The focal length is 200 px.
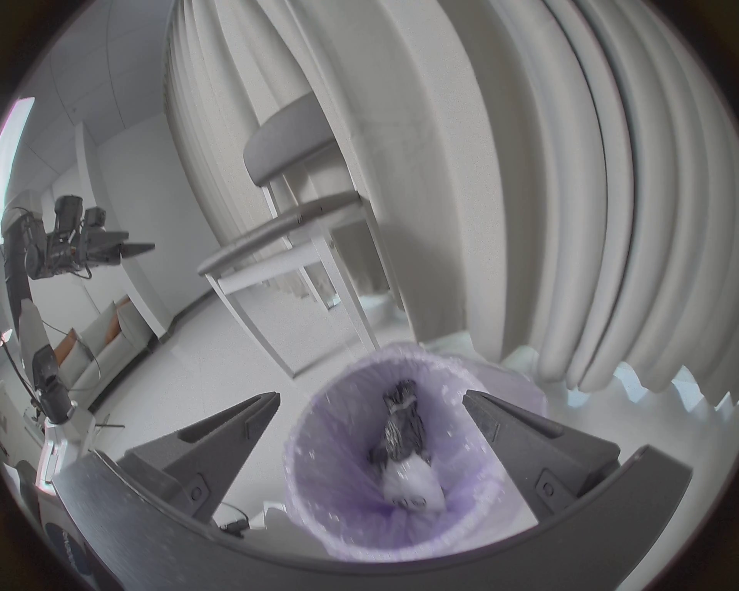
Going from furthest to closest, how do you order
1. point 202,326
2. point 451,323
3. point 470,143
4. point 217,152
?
1. point 202,326
2. point 217,152
3. point 451,323
4. point 470,143

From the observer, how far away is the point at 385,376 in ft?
0.864

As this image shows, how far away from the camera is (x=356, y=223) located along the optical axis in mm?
679

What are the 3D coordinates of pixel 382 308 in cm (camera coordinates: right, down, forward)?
(5.3, 4.4, 79.3)

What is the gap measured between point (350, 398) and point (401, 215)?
32.9 cm

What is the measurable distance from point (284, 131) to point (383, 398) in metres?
0.769

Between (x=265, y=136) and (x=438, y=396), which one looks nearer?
(x=438, y=396)

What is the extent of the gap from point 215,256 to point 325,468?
441 millimetres

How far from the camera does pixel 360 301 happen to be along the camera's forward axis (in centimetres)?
89.2

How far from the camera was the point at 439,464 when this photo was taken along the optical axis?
0.214 meters

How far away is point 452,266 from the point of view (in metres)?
0.418

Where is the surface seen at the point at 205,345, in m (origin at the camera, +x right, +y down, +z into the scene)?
(-1.130, 0.334, 1.115)

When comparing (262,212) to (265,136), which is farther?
(262,212)

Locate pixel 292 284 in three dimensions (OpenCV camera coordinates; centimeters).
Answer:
(-43.9, -7.0, 109.4)

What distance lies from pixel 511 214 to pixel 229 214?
61.78 inches

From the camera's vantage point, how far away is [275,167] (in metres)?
0.561

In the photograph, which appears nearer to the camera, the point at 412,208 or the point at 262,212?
the point at 412,208

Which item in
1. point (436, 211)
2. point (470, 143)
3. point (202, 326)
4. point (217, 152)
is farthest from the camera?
point (202, 326)

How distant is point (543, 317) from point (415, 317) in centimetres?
29.4

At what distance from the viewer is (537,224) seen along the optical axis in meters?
0.256

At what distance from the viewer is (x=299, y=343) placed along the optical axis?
792mm

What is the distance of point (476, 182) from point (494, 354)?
0.349m

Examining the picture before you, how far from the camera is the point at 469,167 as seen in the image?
0.244 m
